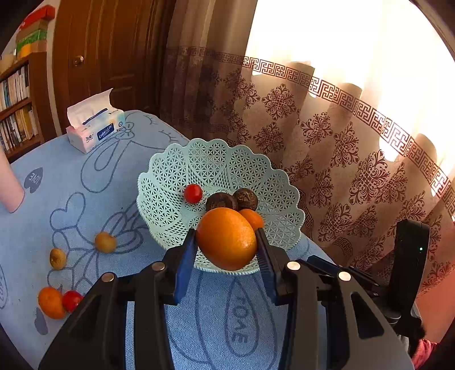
(1) If the two were slid sideways, each keeping its distance from the camera, until they overlapped in the picture, which of the orange at (225,235) or the red tomato at (193,191) would be on top?
Solution: The orange.
(2) Is the tissue pack at (93,120) neither right of the centre nor in the exact middle of the photo?
Solution: Yes.
(3) A tight bounding box around the tissue pack at (93,120) must grow to also include the red tomato at (193,191). Which side edge has to be pushed outward, the left or right one?
Solution: Right.
(4) If a sensor reports each object's distance from the lens in meters, which reading would be higher, the tissue pack at (93,120) or the orange at (225,235)?
Solution: The tissue pack.
(5) Ranked by vertical place in the image, with rank 1 nearest the top edge, which of the tissue pack at (93,120) or the orange at (225,235) has the higher-numbered rank?
Solution: The orange.
